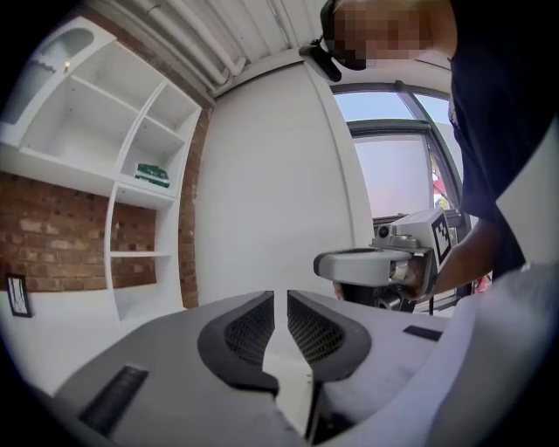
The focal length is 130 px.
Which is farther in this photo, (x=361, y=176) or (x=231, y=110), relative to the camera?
(x=231, y=110)

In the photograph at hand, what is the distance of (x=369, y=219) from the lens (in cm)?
56.6

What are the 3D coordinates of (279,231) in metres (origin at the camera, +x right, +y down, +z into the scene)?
(-0.007, 0.048, 0.718)

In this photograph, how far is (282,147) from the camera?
78.5 centimetres

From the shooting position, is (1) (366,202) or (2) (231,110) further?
(2) (231,110)

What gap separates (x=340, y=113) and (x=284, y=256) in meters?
0.987

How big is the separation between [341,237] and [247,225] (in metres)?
0.533

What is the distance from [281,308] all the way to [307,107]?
1.325m

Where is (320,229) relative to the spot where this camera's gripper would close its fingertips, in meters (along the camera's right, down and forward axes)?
(0.192, -0.023, 0.535)

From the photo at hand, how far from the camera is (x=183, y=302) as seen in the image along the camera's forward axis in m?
0.765

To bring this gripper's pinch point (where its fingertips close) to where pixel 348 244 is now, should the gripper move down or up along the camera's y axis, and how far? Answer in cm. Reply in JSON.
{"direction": "down", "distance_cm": 4.8}

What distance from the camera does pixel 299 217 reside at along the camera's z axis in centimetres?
69.0

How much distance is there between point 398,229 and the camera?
0.477ft

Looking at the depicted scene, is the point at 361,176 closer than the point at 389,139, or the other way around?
the point at 361,176

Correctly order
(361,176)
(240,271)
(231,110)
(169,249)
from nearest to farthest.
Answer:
(169,249) → (361,176) → (240,271) → (231,110)

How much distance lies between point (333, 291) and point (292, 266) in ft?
0.784

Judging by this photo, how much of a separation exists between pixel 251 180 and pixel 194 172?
62.8 centimetres

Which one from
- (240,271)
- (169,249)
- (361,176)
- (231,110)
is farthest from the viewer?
(231,110)

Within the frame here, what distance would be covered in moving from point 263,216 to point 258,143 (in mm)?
543

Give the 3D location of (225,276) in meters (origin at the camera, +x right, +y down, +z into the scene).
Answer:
(-0.364, 0.356, 0.807)

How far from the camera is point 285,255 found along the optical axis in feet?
2.253

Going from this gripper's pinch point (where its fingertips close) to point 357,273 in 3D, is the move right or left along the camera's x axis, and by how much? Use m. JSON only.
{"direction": "right", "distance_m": 0.065}

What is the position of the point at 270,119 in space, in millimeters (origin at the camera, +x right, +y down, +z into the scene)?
(-77, -806, 863)

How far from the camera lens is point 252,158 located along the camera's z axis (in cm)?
85.6

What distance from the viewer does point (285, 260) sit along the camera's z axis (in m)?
0.682

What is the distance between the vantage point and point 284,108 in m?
0.835

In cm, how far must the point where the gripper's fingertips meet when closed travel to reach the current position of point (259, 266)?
66.1
